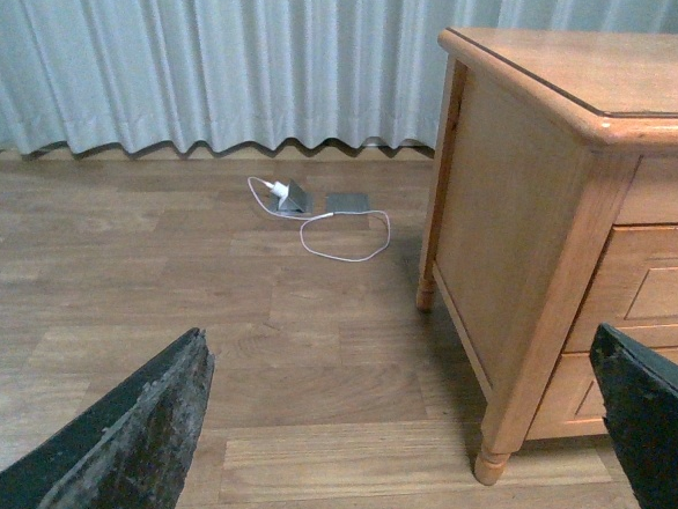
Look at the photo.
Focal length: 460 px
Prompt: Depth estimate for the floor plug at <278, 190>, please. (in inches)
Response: Looks like 52.8 inches.

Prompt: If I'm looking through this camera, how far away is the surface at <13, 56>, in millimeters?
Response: Roughly 1378 millimeters from the viewpoint.

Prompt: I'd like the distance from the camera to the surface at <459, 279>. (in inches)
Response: About 28.0 inches.

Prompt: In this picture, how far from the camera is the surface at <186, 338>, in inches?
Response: Somewhere near 3.6 inches.

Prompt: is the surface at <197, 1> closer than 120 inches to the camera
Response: Yes

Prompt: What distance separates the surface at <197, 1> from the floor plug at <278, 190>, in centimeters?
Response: About 58.8 centimeters, straight-line.

